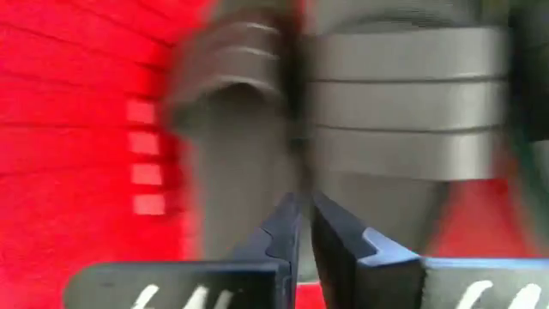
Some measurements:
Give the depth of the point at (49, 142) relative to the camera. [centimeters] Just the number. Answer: 20.0
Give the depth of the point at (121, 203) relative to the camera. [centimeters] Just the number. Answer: 25.4
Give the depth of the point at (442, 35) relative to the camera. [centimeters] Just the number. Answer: 14.1
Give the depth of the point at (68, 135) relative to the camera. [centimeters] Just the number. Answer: 21.2
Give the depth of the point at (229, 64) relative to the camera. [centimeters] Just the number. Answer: 17.1
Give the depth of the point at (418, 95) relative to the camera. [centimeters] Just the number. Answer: 14.7
